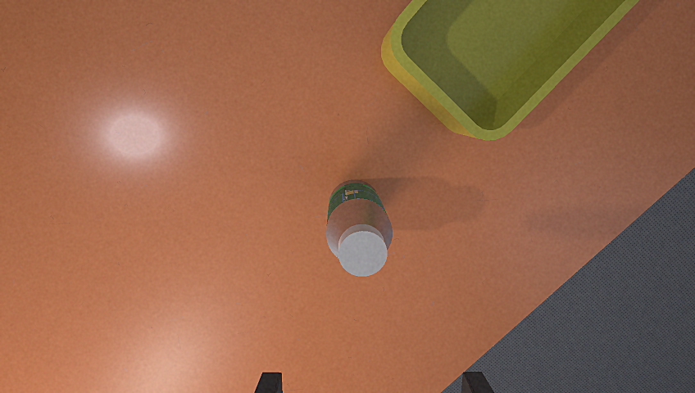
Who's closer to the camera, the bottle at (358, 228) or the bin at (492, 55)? The bottle, by the look of it.
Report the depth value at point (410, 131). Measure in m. I'd say 0.316 m.
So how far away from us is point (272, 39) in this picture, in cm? 29.4 cm from the camera.
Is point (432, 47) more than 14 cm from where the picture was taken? Yes
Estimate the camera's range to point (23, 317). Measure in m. Roughly 0.349 m.
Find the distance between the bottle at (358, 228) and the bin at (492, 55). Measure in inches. My estimate is 7.6 in.
